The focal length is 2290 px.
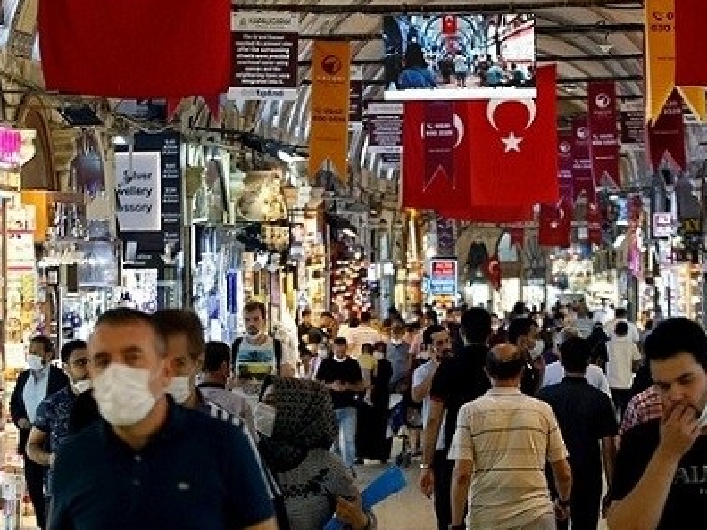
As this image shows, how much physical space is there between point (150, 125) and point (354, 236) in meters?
28.9

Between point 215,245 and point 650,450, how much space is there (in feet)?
104

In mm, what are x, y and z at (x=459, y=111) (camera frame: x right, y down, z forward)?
(1234, -1785, 26612)

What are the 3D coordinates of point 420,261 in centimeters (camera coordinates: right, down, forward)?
(232, -12, 7961)

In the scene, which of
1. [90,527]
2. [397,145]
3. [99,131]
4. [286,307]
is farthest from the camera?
[286,307]

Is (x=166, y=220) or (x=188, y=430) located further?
(x=166, y=220)

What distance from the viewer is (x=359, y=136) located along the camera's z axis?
55863 millimetres

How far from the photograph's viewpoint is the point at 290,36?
2507 centimetres

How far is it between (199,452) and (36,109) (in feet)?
70.2

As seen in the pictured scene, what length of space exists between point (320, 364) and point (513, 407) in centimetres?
1080

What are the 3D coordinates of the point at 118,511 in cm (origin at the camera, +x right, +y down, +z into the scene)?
(-52, 55, 514)

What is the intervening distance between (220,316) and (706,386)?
105 ft

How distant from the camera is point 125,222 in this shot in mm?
30002

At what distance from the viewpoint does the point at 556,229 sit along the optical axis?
5403 cm

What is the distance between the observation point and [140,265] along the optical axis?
3087 cm

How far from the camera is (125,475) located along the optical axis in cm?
517

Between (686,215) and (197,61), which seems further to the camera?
(686,215)

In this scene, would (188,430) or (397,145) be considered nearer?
(188,430)

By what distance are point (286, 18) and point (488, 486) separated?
15987 millimetres

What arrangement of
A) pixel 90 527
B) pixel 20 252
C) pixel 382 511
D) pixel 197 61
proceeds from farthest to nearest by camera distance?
pixel 20 252 > pixel 382 511 > pixel 197 61 > pixel 90 527

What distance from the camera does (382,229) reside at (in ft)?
226

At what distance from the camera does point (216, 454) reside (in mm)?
5223

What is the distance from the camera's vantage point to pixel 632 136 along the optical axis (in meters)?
41.4
